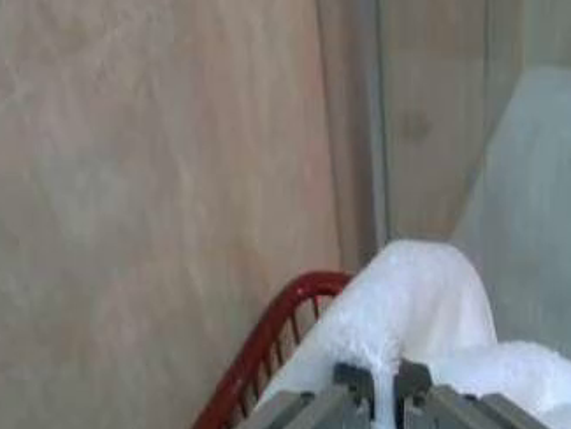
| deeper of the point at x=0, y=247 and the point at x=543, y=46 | the point at x=543, y=46 |
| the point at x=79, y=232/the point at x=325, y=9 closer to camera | the point at x=79, y=232 |
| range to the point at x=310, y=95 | 48 cm |
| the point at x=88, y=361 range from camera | 34 cm |
